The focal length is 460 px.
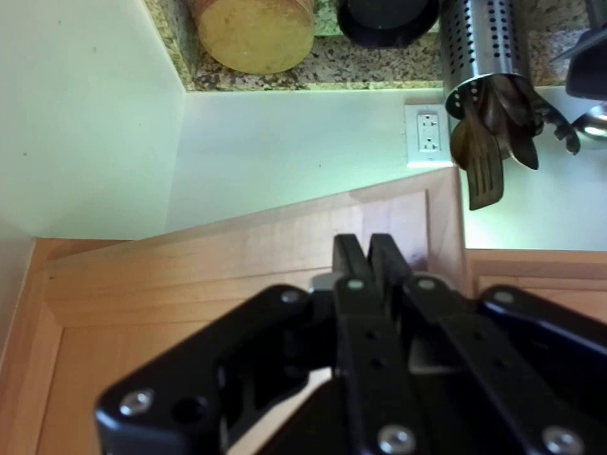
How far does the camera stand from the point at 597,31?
0.539 m

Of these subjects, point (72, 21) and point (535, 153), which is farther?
point (535, 153)

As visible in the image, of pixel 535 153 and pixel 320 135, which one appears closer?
pixel 535 153

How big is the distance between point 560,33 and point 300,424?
0.892 meters

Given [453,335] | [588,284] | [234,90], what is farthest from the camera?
[234,90]

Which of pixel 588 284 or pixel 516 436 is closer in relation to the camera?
pixel 516 436

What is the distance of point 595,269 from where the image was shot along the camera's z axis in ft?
1.199

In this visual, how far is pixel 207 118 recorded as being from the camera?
801 mm

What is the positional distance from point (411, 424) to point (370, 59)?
0.794 metres

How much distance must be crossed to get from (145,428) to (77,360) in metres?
0.326

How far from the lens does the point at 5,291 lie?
0.377 metres

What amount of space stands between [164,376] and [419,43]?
816 millimetres

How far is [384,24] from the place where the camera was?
776mm

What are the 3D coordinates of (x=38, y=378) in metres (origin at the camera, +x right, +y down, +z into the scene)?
(-0.211, 0.121, 0.360)

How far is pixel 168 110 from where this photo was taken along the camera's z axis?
74.7 centimetres

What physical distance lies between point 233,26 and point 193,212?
0.955ft

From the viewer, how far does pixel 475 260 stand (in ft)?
1.232

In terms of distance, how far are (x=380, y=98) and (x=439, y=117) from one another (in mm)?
103

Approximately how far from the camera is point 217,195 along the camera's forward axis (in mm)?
749

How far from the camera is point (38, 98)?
16.30 inches

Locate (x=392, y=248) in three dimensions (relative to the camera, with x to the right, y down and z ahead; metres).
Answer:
(0.030, 0.007, 0.157)

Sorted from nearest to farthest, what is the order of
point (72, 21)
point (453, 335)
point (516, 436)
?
point (516, 436) < point (453, 335) < point (72, 21)

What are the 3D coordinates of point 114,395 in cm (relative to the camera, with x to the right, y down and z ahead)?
(-3.5, 3.1, 8.5)
